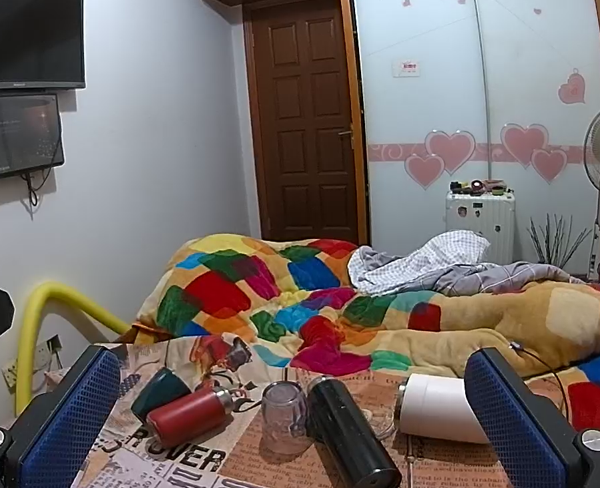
**Question:** Point to the red flask, then give the depth in centimeters. It may not be in the frame, in which case answer "can't see it".
**Answer:** (189,413), 54.0 cm

**Question:** Give a pixel on the black flask, and its distance along the optical axis in centimeters. It may not be in the frame, in which case answer "can't see it".
**Answer:** (352,436), 45.0 cm

**Question:** Point to a dark green cup, then give the depth in centimeters. It may not be in the frame, in which case answer "can't see it".
**Answer:** (159,390), 57.1 cm

